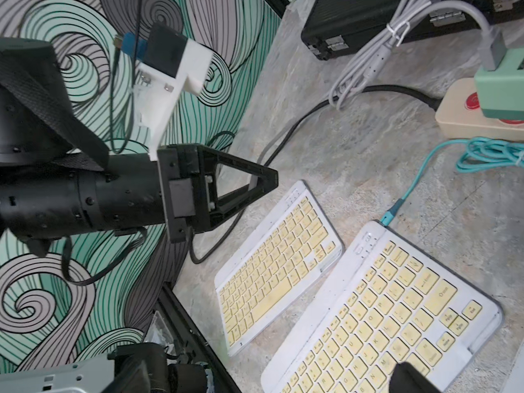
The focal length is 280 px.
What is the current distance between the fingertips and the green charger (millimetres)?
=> 252 millimetres
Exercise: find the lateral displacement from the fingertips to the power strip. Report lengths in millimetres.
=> 183 millimetres right
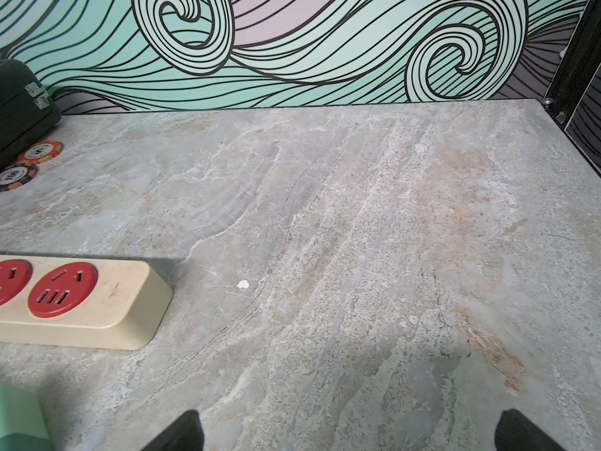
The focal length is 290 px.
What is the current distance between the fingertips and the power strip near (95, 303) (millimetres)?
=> 174 millimetres
